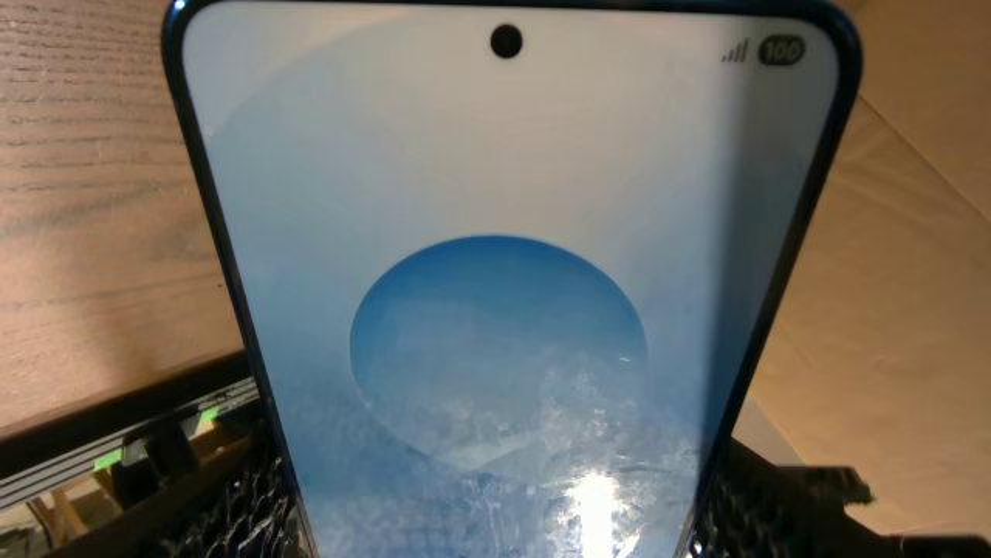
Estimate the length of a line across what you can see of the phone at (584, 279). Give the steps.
Real span ~ 8.0 cm
Endpoints: (228, 279), (785, 279)
Span in pixels = 785 - 228 = 557 px
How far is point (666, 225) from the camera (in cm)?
6.7
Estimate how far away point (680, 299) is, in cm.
7.2
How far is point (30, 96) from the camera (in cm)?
13.9
